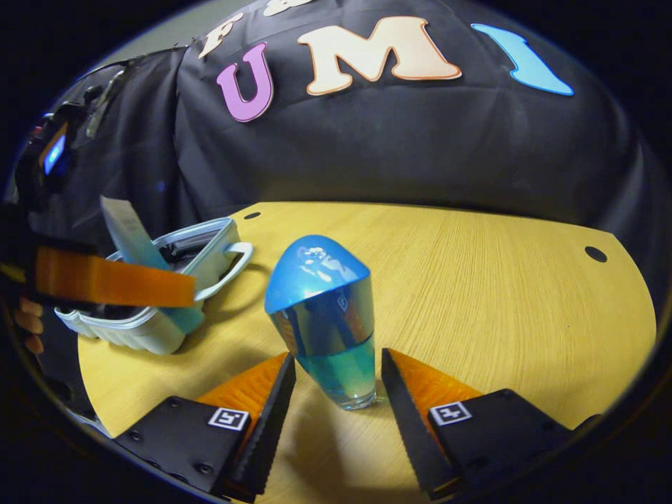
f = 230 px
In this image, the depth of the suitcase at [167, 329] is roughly 19 cm.
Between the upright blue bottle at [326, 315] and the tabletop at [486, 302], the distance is 21 cm.
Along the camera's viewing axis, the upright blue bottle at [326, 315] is 8 cm out.
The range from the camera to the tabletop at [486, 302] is 20 cm.
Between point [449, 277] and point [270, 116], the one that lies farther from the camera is point [270, 116].
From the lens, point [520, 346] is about 14 cm away.
